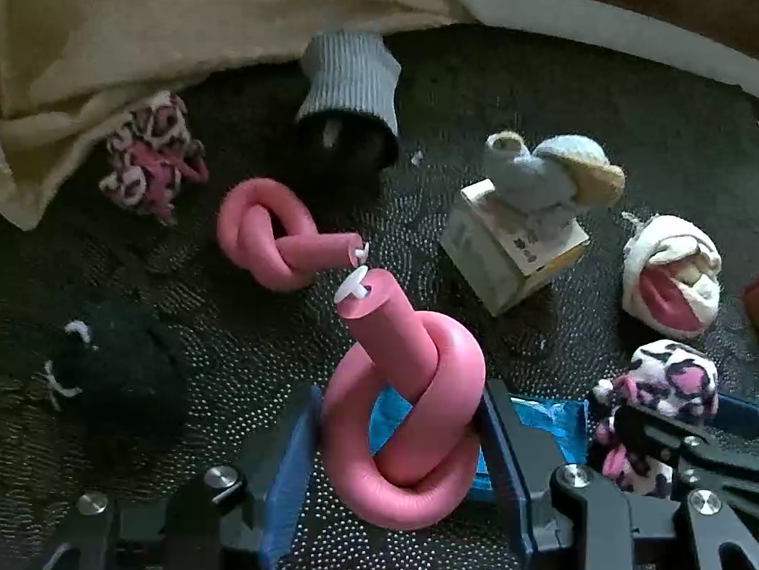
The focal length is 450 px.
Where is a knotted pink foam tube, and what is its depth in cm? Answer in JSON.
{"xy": [426, 355], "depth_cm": 11.0}
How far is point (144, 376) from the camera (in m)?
0.147
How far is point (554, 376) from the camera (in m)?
0.207
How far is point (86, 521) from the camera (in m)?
0.059
